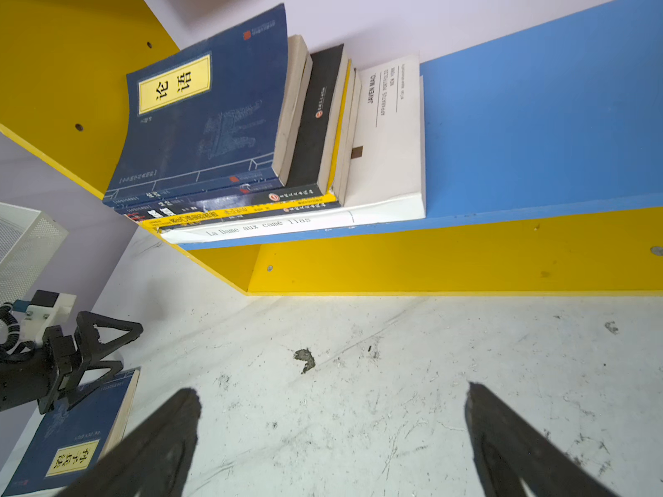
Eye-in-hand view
The larger white book at <386, 190>: still ahead of the fingertips after they advance 90 mm in the direction they face? Yes
Tell me the horizontal and vertical moves to align the end effector with the yellow label at <184, 81>. Give it in millimeters. Left 125 mm / up 94 mm
How far does the hand need to go straight ahead to be even with the navy book at <206, 97> in millimeters? 199 mm
For a straight-on approach to the larger white book at <386, 190>, what lateral and vertical repositioning does the gripper need first in millimeters? Right 45 mm / up 25 mm
Seen from my wrist camera, is the navy book at <206, 97> above or below my line, and how far in millimeters? Up 82 mm
How far ahead along the tool axis is the yellow label at <184, 81> from the TCP in millimeters? 221 mm
